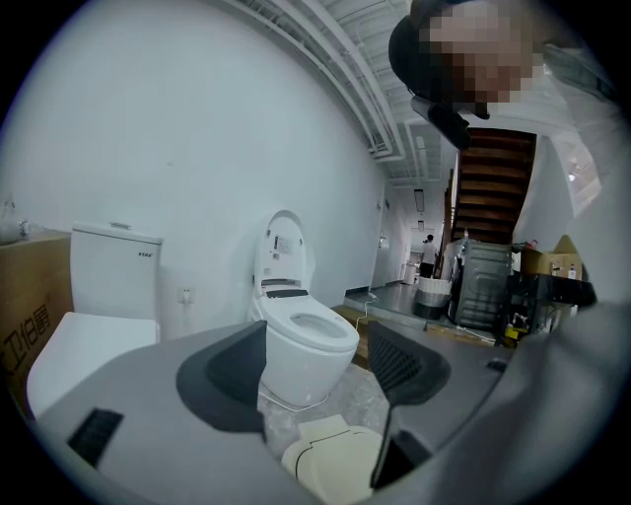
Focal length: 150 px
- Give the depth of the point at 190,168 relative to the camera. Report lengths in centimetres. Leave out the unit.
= 53.0
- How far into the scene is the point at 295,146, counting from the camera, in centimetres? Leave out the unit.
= 99.1
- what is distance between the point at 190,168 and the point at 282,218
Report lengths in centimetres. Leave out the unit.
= 59.0
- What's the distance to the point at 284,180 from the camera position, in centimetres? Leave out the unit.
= 97.4
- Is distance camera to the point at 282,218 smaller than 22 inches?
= No
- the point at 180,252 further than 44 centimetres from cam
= Yes
